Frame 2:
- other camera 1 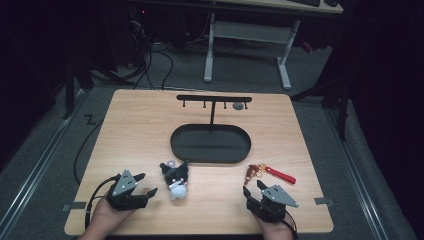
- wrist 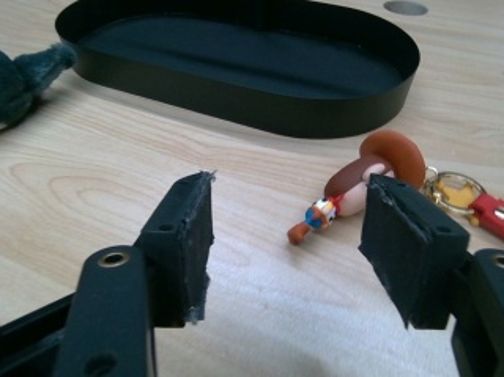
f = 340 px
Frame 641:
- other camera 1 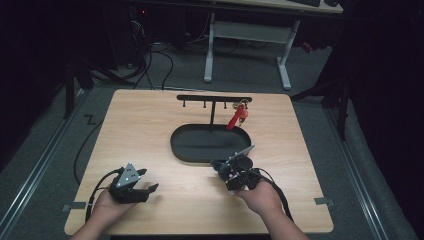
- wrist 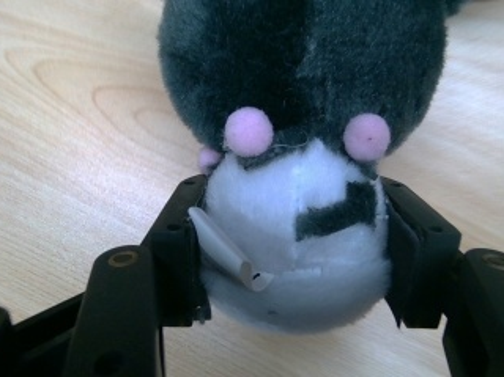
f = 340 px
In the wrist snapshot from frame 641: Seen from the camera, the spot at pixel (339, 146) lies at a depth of 0.071 m.
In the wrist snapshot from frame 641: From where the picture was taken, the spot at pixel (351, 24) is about 0.063 m away.
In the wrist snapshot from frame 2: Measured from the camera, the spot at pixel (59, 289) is 0.149 m away.
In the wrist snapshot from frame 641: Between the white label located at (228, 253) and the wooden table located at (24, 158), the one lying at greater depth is the wooden table.
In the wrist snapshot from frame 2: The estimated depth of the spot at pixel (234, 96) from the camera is 0.218 m.
